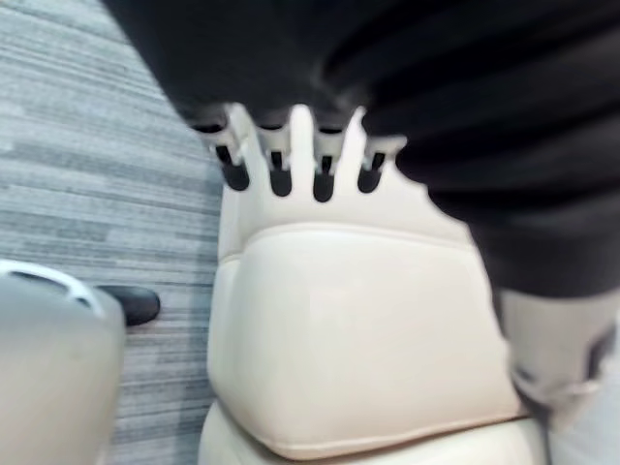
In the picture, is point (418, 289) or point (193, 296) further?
point (193, 296)

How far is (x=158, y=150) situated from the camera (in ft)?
1.88

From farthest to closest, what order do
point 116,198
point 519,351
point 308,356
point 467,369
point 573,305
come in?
point 116,198, point 467,369, point 308,356, point 519,351, point 573,305

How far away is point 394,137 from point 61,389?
0.21 m

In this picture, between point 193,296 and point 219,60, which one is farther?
point 193,296

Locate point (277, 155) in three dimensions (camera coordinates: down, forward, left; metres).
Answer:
(-0.042, 0.142, 0.020)

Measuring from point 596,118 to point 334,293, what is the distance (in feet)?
0.70

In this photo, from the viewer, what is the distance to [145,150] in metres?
0.56

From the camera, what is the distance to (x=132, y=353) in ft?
1.66

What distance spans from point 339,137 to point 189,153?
554 mm

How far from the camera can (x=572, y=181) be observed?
0.08 metres

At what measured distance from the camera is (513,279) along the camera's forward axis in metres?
0.10

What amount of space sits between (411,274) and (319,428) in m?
0.17

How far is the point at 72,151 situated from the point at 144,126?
128 millimetres

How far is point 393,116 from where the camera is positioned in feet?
0.23

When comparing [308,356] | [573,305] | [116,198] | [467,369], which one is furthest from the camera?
[116,198]

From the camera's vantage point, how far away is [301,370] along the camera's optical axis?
0.24m

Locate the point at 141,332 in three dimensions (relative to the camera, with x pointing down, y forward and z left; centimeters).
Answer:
(16.1, 51.8, 31.1)

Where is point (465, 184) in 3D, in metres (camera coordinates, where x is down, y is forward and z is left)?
(-0.018, 0.091, -0.046)

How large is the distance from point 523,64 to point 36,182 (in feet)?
2.18

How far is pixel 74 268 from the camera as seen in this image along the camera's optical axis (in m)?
0.49

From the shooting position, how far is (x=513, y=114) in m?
0.07

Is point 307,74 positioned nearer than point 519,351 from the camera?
Yes
